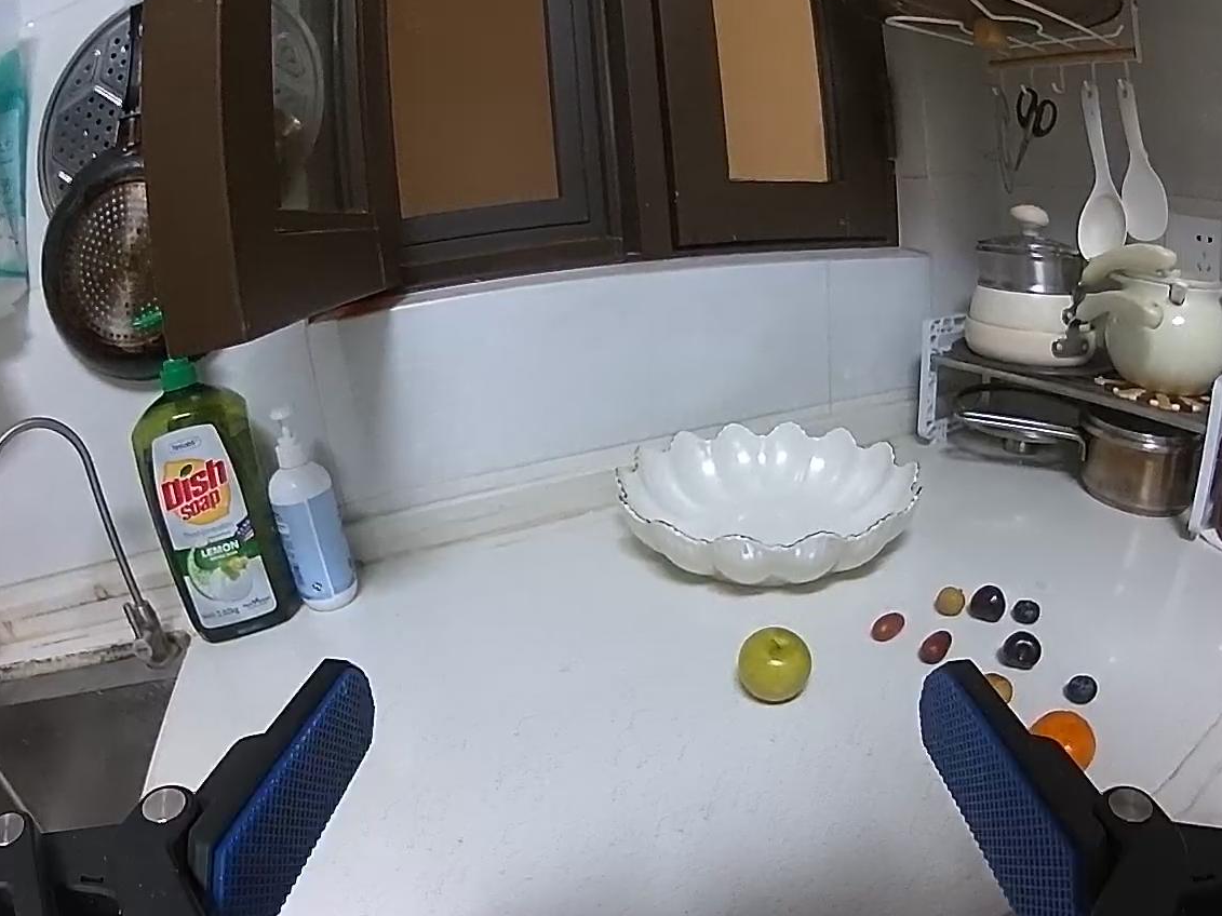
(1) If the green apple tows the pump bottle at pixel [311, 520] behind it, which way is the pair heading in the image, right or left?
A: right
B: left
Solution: A
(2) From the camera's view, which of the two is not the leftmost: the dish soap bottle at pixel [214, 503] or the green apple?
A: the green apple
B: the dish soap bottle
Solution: A
